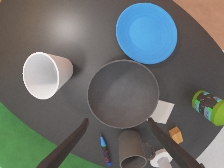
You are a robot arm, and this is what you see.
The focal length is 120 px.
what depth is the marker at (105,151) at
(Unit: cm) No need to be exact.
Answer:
33 cm
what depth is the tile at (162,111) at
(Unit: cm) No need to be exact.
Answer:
31 cm
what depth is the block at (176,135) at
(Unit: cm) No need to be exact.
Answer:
30 cm
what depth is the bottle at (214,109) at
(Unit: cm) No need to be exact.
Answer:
20 cm
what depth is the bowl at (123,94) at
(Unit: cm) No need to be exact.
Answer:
30 cm
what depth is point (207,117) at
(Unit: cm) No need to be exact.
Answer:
23 cm
